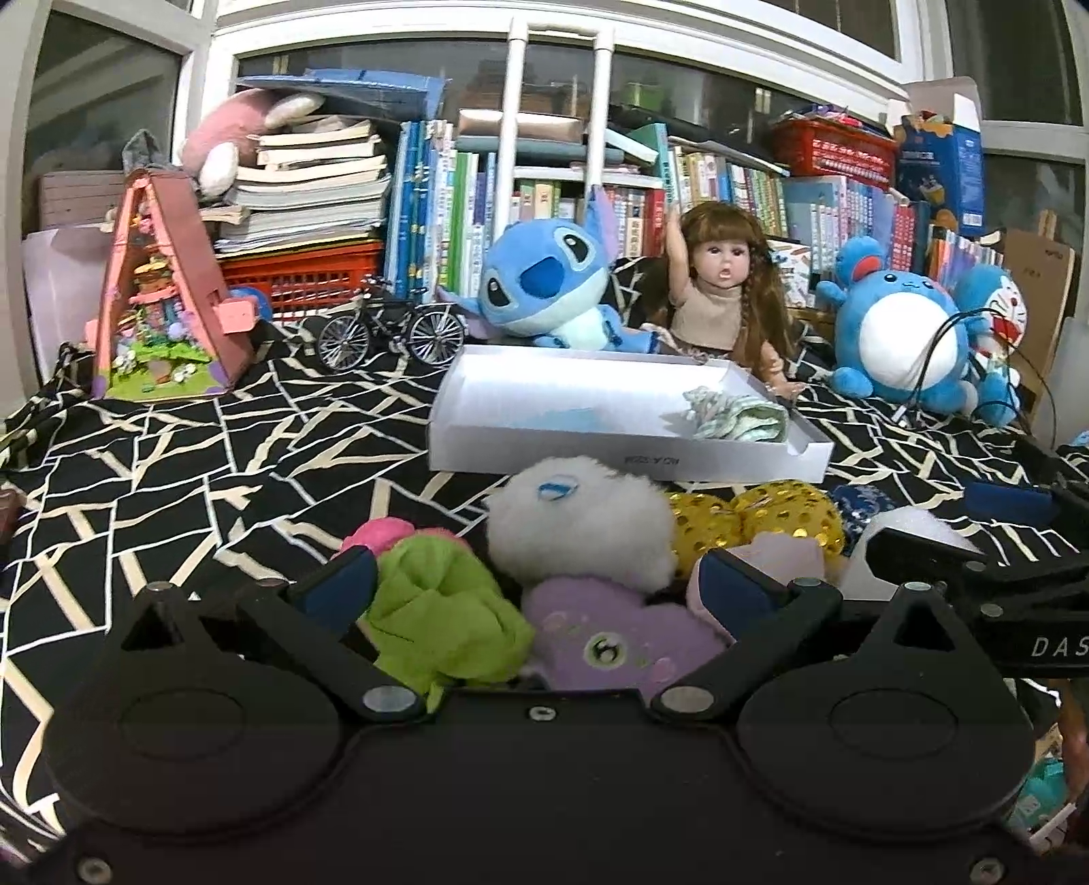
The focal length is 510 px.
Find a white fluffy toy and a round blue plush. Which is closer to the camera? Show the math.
White fluffy toy: at (569, 517), depth ≈ 18.8 cm
Round blue plush: at (856, 502), depth ≈ 27.0 cm
Comparison: 18.8 < 27.0
Closer: white fluffy toy
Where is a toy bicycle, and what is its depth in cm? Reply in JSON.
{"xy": [429, 333], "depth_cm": 57.1}
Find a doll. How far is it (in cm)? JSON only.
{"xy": [727, 302], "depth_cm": 56.3}
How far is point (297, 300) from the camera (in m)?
0.55
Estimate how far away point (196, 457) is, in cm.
32.0
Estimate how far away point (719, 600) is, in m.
0.11
